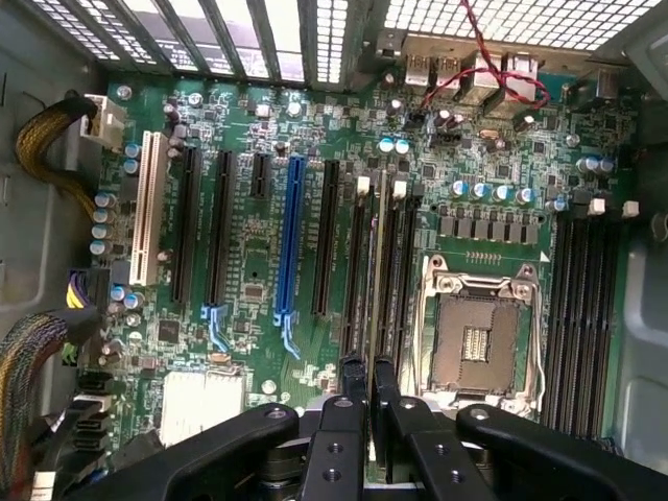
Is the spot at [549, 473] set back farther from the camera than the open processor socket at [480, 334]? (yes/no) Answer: No.
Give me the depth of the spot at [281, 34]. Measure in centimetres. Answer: 19 cm.
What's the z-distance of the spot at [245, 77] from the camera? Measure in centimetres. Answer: 24 cm.
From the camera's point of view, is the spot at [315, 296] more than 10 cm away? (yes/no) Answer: Yes.
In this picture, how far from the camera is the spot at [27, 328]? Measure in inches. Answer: 6 in.
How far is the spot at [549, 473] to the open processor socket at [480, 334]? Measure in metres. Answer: 0.17 m.
